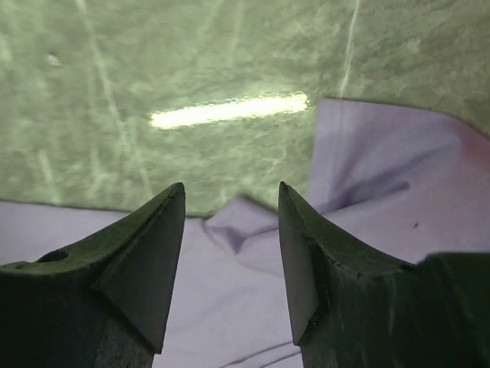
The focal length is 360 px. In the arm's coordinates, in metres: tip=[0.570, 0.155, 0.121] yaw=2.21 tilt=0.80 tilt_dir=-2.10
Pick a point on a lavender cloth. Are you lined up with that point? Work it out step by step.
Lavender cloth: pixel (408, 178)
Spot straight below the gripper: (292, 153)
Offset right in the image ≈ 0.072 m
Offset up in the image ≈ -0.011 m
Image right, in the arm's axes = (cos(yaw), sin(yaw)) = (cos(2.21), sin(2.21)) = (-0.597, 0.803)
Image up, in the arm's axes = (-sin(yaw), cos(yaw)) = (-0.803, -0.597)
Move = offset right × image right + offset up × image up = 0.072 × (-0.597, 0.803) + (-0.011) × (-0.803, -0.597) = (-0.034, 0.064) m
Goal = tip + move = (0.570, 0.155) + (-0.034, 0.064) = (0.536, 0.219) m
Distance to move = √((-0.034)² + 0.064²) = 0.072 m
Lined up (within 0.02 m)? 0.072 ≥ 0.02, so no
